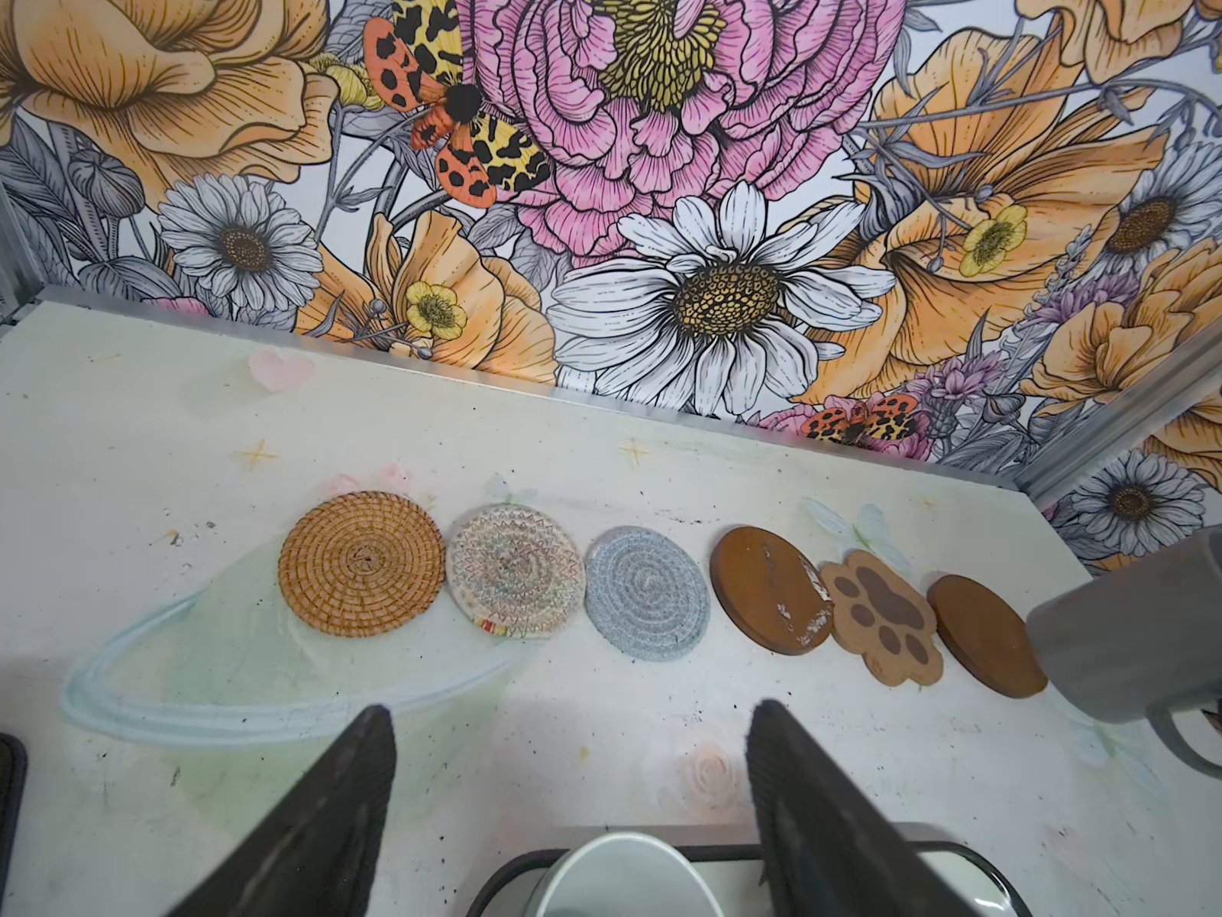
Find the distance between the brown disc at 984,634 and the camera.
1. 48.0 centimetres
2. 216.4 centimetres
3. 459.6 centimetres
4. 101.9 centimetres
1
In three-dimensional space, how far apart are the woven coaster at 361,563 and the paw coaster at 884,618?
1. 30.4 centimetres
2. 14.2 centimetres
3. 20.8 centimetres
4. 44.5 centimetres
4
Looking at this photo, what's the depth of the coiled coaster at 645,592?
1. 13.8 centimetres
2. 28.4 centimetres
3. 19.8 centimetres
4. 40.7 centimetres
4
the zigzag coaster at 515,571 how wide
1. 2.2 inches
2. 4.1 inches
2
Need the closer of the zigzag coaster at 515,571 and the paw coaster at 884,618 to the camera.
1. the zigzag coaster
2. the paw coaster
1
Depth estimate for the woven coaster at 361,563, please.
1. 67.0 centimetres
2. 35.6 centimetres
2
